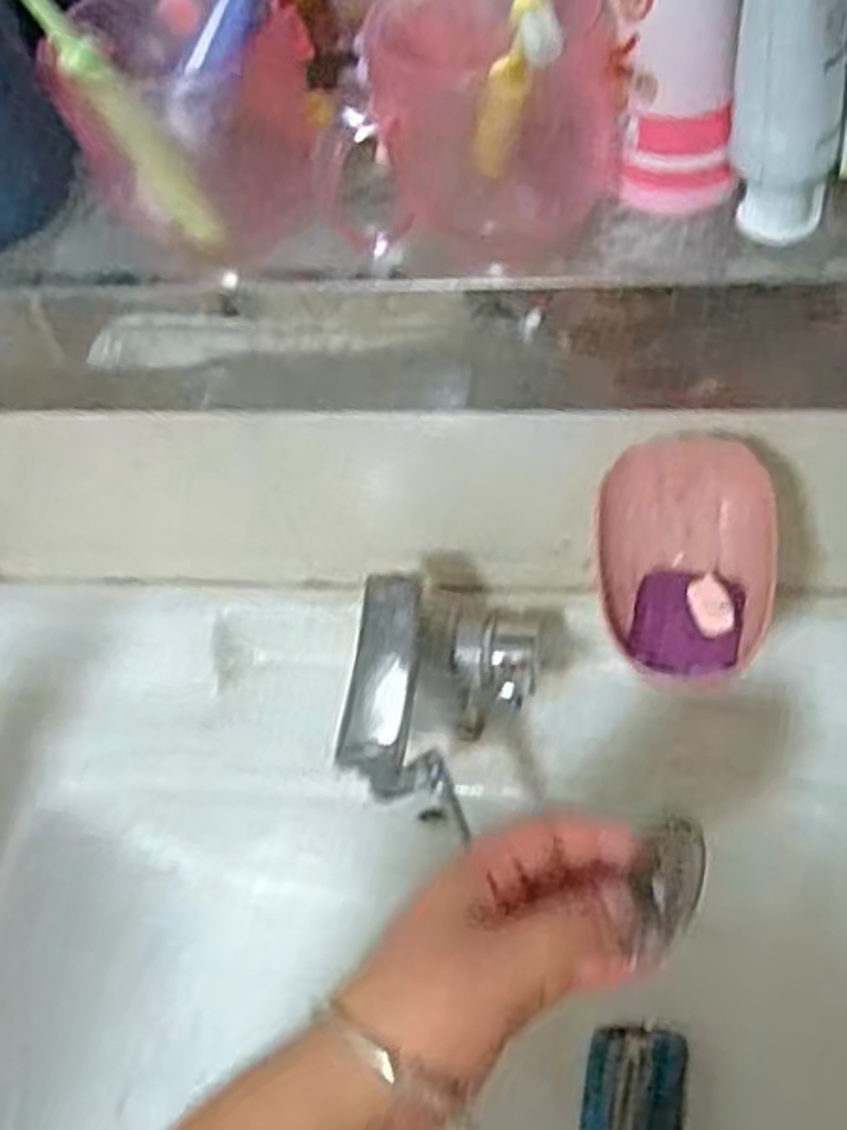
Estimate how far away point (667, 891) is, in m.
0.396
